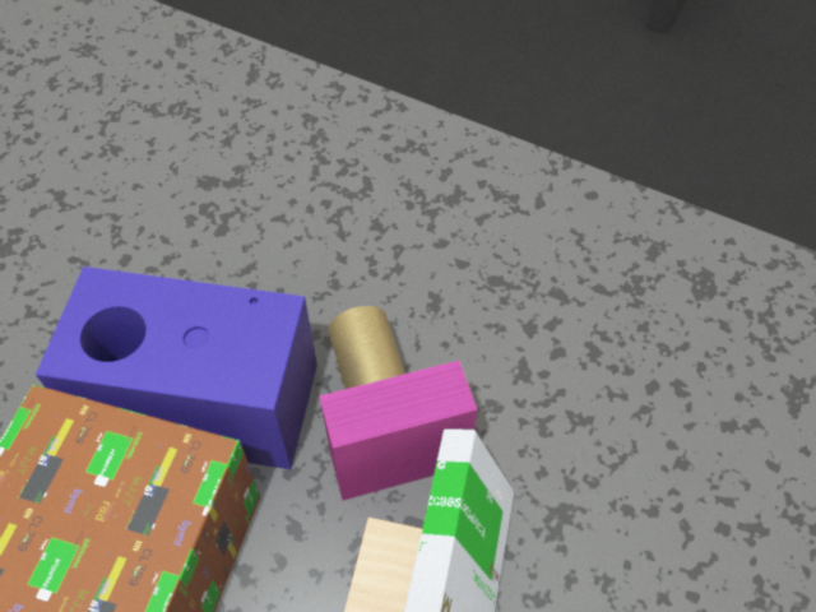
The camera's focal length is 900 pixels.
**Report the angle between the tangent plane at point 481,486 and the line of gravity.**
approximately 21 deg

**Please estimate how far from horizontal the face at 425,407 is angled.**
approximately 0 deg

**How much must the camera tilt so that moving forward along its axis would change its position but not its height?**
approximately 57 deg

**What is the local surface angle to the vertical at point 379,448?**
approximately 0 deg

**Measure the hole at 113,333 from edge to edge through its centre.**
approximately 0.035 m

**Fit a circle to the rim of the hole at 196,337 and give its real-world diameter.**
approximately 0.014 m

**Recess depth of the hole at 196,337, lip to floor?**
approximately 0.003 m

